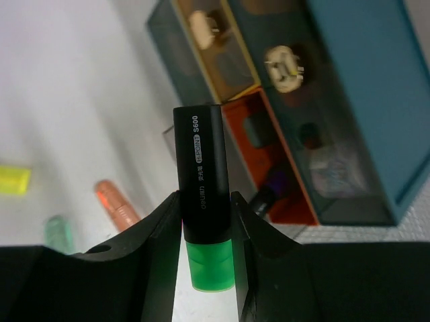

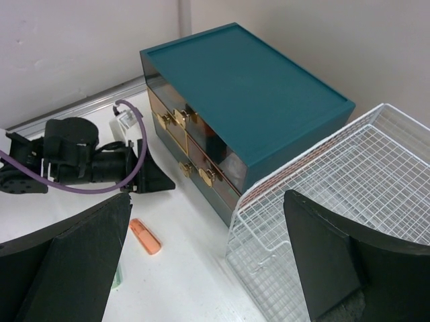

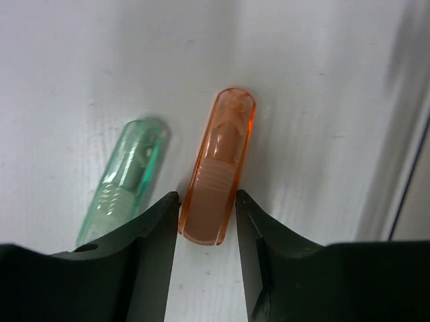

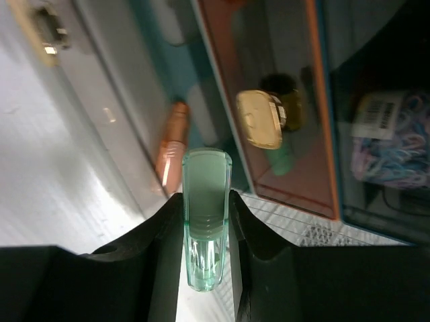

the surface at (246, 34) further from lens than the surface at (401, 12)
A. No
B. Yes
B
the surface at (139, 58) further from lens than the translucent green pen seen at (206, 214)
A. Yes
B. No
A
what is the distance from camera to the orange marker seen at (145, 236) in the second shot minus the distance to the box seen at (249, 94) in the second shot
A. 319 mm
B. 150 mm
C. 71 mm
C
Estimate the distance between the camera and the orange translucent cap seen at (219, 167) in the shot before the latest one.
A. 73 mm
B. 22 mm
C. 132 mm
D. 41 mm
C
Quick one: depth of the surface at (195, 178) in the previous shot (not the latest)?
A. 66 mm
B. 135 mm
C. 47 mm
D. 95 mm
B
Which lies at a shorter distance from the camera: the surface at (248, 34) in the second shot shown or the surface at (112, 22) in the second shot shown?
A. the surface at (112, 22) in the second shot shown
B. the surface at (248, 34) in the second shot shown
B
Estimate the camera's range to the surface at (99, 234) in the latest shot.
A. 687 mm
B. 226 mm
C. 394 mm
B
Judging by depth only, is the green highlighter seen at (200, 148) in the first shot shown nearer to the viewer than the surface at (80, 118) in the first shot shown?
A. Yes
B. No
A
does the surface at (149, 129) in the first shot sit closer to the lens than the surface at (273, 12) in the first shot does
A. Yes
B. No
B
